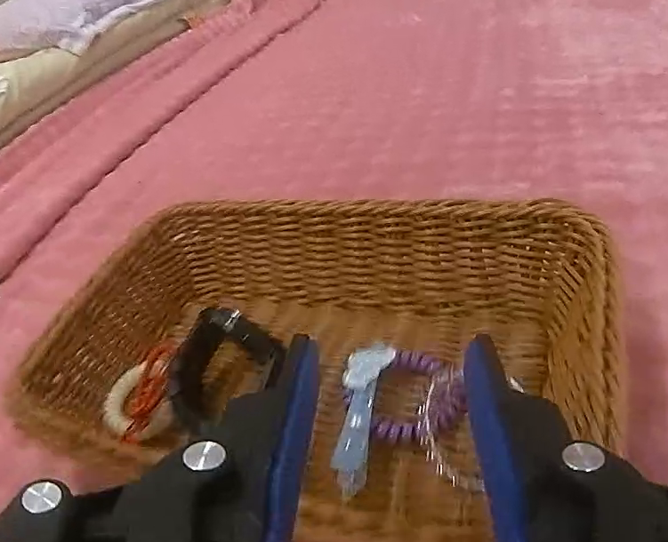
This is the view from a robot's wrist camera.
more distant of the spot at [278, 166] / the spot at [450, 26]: the spot at [450, 26]
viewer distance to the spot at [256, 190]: 48.6 centimetres
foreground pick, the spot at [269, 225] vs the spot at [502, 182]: the spot at [269, 225]
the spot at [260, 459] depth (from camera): 8.3 centimetres
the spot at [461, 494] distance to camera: 21.3 centimetres
